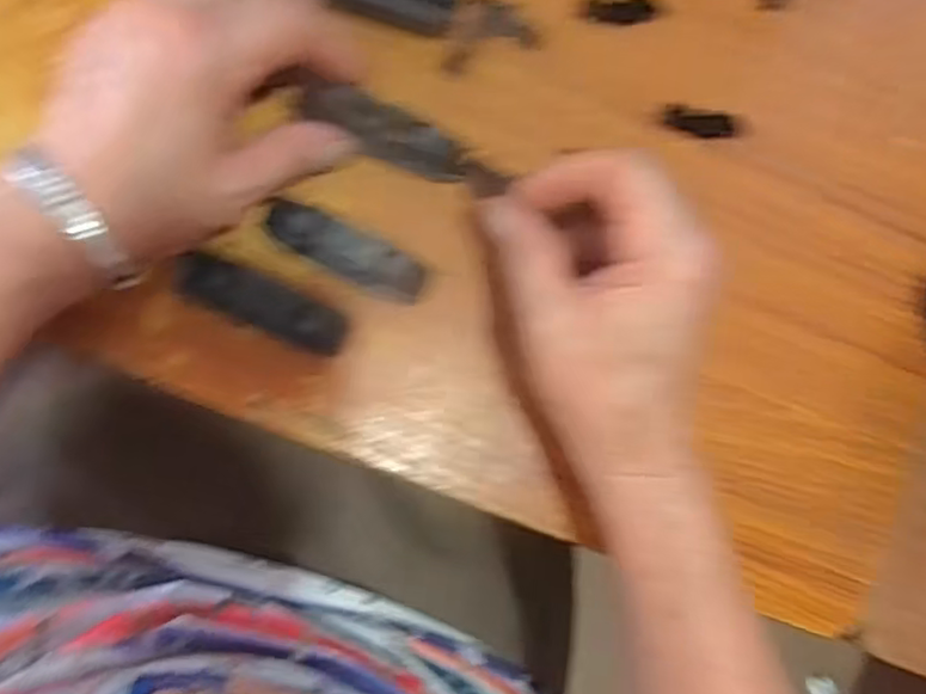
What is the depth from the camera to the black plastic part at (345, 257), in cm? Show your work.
Opposite edges: (265, 213), (424, 289)
Physical size parallel to the image plane ~ 7.2 cm
Size in pixels = sqrt((424 - 265)**2 + (289 - 213)**2) = 176 px
Focal length ~ 760 px
Depth = focal length * physical size / size in pixels = 760 * 7.2 / 176 = 31.1 cm
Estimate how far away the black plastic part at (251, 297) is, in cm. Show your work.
Opposite edges: (175, 267), (346, 338)
Physical size parallel to the image plane ~ 7.6 cm
Size in pixels = sqrt((346 - 175)**2 + (338 - 267)**2) = 185 px
Depth = focal length * physical size / size in pixels = 760 * 7.6 / 185 = 31.2 cm
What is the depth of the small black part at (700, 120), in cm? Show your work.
Opposite edges: (660, 116), (740, 130)
Physical size parallel to the image plane ~ 3.5 cm
Size in pixels = sqrt((740 - 660)**2 + (130 - 116)**2) = 81 px
Depth = focal length * physical size / size in pixels = 760 * 3.5 / 81 = 32.8 cm
